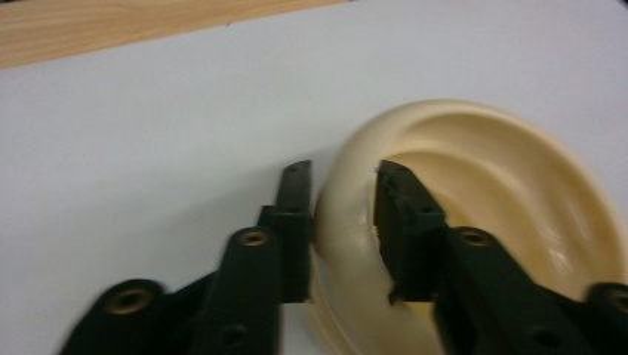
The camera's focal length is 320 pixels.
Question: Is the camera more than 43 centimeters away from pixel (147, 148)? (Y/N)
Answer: N

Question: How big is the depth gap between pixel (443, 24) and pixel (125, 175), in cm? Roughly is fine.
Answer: 10 centimeters

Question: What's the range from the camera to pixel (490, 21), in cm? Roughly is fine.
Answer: 30 centimeters

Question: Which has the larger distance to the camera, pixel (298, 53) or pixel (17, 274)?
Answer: pixel (298, 53)

